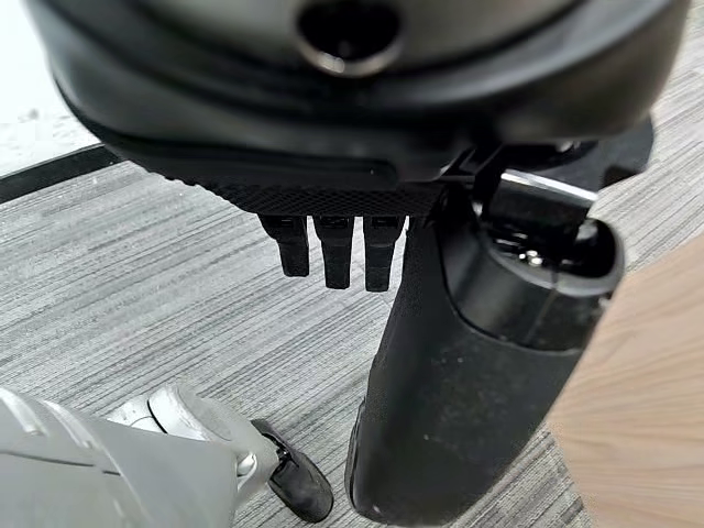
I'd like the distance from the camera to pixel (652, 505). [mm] Somewhere near 394 mm.
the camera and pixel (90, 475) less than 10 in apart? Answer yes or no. Yes.
